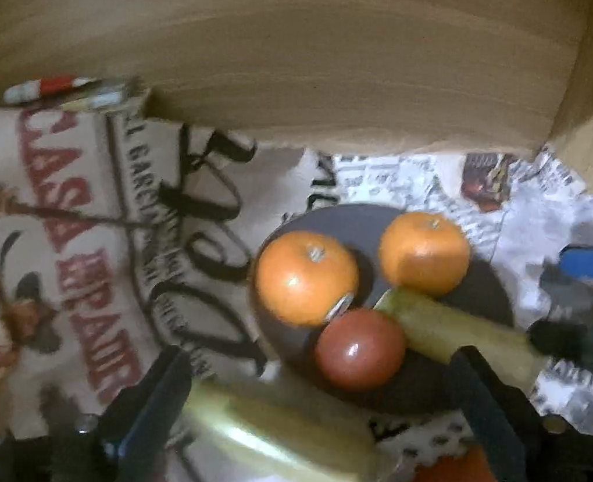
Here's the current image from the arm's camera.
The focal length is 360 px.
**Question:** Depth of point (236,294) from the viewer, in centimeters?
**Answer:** roughly 25.1 centimeters

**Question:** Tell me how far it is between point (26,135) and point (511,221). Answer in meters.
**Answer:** roughly 0.445 meters

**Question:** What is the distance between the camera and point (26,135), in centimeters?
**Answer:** roughly 14.7 centimeters

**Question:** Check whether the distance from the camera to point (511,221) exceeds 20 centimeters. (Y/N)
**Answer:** Y

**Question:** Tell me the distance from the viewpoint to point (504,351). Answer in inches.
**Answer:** roughly 6.4 inches

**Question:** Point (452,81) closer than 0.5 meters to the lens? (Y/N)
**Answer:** Y

